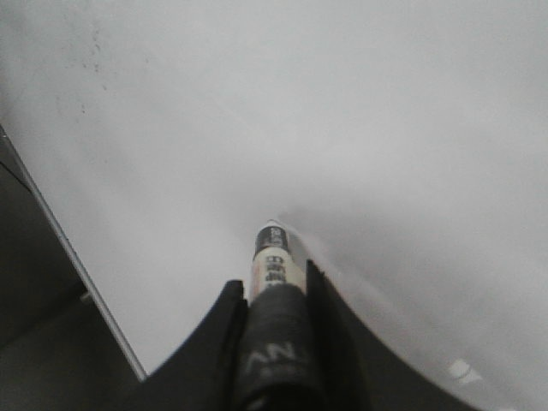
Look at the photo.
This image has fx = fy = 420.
Can you tell if point [515, 215] is closer to the camera than point [290, 389]?
=> No.
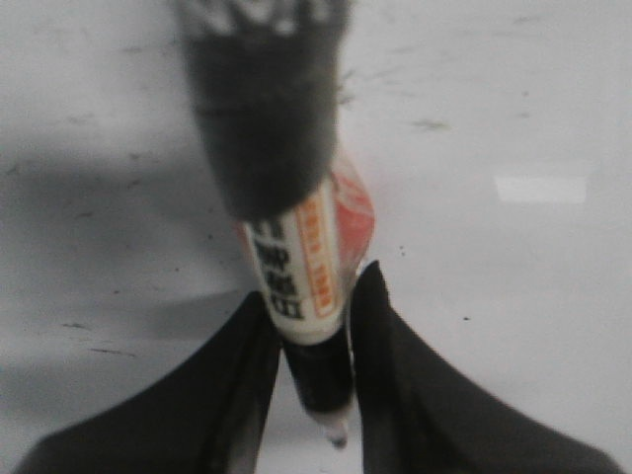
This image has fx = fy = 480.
Can you tell if point [593, 168] is closer to the camera than point [119, 335]?
=> Yes.
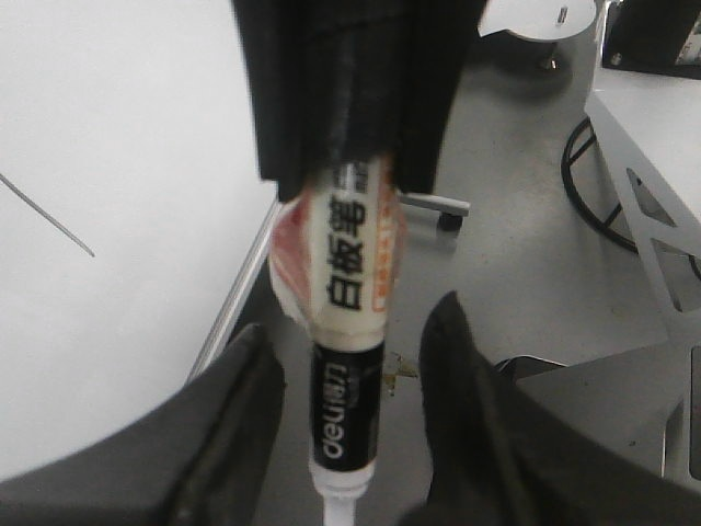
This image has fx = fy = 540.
Can you tell if point [578, 206] is closer to the camera than point [141, 166]?
=> No.
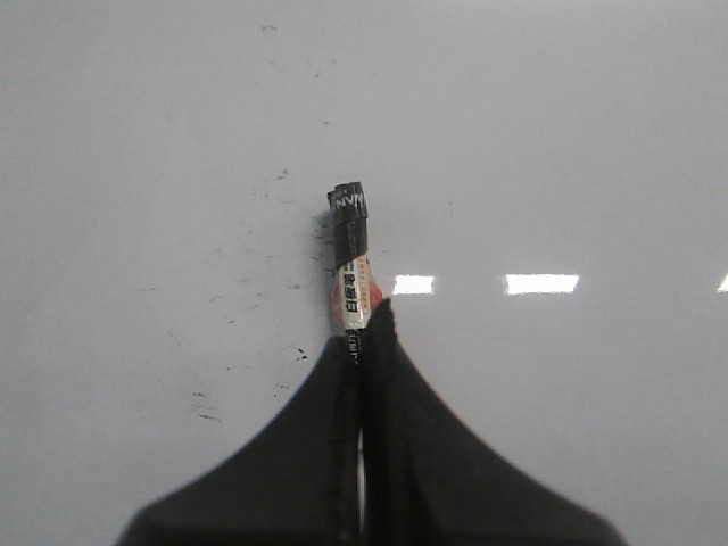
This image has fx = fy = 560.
Can you tell if point [253, 73] is closer to the camera than point [373, 380]?
=> No.
